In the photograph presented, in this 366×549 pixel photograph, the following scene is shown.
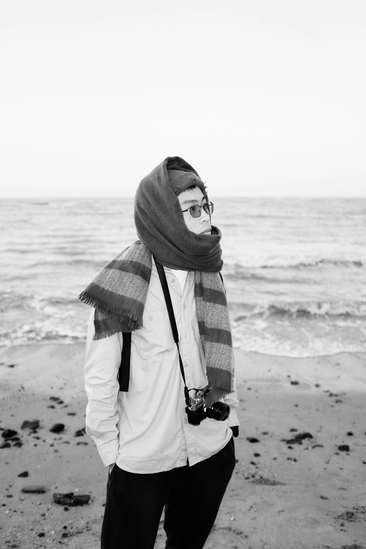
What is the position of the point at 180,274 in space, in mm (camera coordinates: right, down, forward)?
(-12, -1, 2088)

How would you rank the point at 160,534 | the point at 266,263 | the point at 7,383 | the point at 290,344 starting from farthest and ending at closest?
the point at 266,263 > the point at 290,344 > the point at 7,383 > the point at 160,534

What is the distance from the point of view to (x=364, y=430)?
4.27m

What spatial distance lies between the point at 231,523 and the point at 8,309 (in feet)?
24.6

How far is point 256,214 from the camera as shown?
36.9 metres

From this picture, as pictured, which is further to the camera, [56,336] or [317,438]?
[56,336]

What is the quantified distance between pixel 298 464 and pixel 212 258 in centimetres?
256

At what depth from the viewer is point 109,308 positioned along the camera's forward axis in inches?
69.7

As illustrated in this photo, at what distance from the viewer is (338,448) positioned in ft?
12.8

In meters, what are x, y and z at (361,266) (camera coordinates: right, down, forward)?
(6.79, -0.31, 15.70)

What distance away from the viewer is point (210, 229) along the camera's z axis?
6.86ft

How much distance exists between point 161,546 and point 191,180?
2.38 meters

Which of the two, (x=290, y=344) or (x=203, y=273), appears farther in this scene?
(x=290, y=344)

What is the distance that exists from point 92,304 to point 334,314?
809 centimetres

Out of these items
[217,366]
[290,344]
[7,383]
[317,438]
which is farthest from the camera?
[290,344]

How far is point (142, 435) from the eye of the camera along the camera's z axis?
1.82 m

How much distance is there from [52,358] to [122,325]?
4796 mm

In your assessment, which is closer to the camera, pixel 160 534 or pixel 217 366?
pixel 217 366

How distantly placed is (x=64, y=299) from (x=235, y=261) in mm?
8031

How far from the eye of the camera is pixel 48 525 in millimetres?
2877

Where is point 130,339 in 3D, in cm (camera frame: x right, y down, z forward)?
(-23, 29, 183)

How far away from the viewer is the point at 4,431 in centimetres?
402

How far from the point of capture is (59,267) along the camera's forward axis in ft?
47.9
